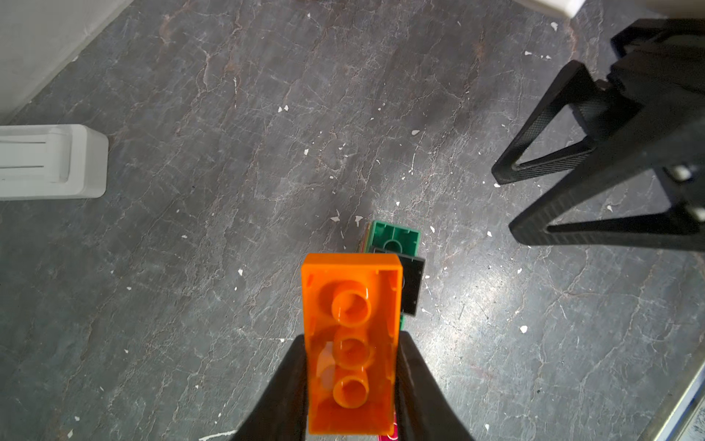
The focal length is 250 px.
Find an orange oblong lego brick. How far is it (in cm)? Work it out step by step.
Position in the image: (351, 285)
Edge pixels: (305, 343), (397, 344)
Size in pixels = sqrt((397 - 305)**2 + (344 - 343)**2) = 92 px
Physical size ~ 2.9 cm
Depth = focal length * physical size / size in pixels = 250 * 2.9 / 92 = 7.9 cm
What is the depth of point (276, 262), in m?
0.259
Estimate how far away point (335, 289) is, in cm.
7.5
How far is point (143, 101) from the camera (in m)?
0.272
